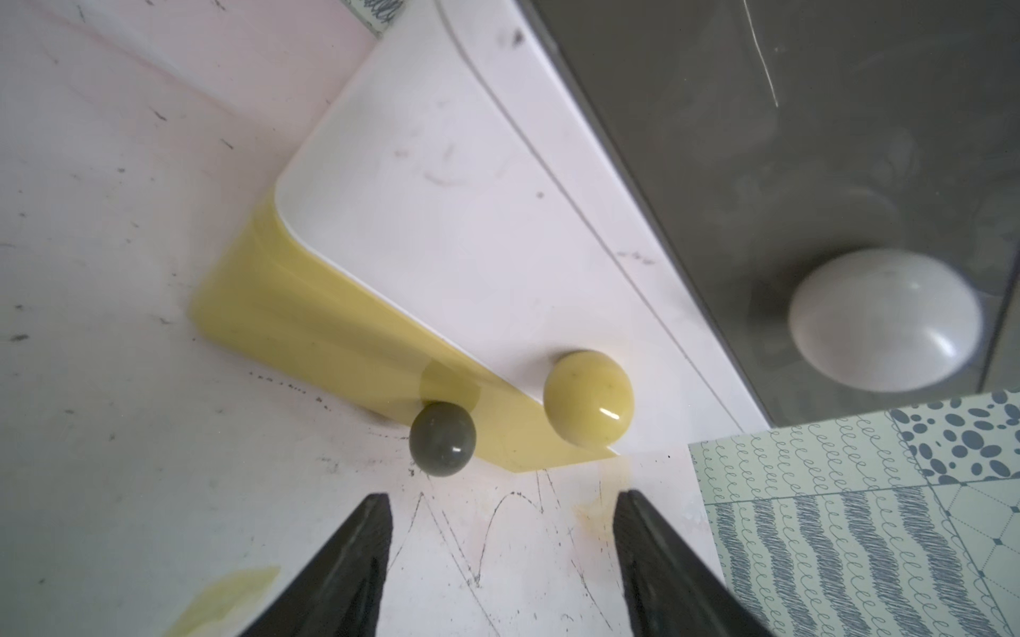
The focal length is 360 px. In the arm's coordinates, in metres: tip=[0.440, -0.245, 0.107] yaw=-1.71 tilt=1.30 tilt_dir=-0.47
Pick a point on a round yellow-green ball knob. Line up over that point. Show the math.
Round yellow-green ball knob: at (589, 394)
Going straight down, the gripper lands at: (333, 546)
Gap right in the picture ~ 0.008 m
Gap up in the picture ~ 0.027 m
Picture right, in the arm's axes = (cos(yaw), sin(yaw)) = (cos(-1.71), sin(-1.71)) = (-0.139, -0.990)
Picture up, in the arm's axes = (-sin(yaw), cos(yaw)) = (0.990, -0.139)
Move = gap right * picture right + gap up * picture up = 0.008 * (-0.139, -0.990) + 0.027 * (0.990, -0.139) = (0.026, -0.012) m
New position = tip + move = (0.440, -0.245) + (0.026, -0.012) = (0.466, -0.257) m
Length of the move = sqrt(0.026**2 + (-0.012)**2) = 0.029 m
Lined up before moving (within 0.02 m)? 0.029 >= 0.02, so no
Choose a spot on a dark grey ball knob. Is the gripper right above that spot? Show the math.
Dark grey ball knob: at (444, 436)
Going straight down, the gripper lands at: (333, 546)
Gap right in the picture ~ 0.010 m
Gap up in the picture ~ 0.033 m
Picture right, in the arm's axes = (cos(yaw), sin(yaw)) = (cos(-1.71), sin(-1.71)) = (-0.139, -0.990)
Picture up, in the arm's axes = (-sin(yaw), cos(yaw)) = (0.990, -0.139)
Move = gap right * picture right + gap up * picture up = 0.010 * (-0.139, -0.990) + 0.033 * (0.990, -0.139) = (0.031, -0.014) m
New position = tip + move = (0.440, -0.245) + (0.031, -0.014) = (0.471, -0.259) m
Length of the move = sqrt(0.031**2 + (-0.014)**2) = 0.034 m
Lined up (within 0.02 m)? 0.034 >= 0.02, so no
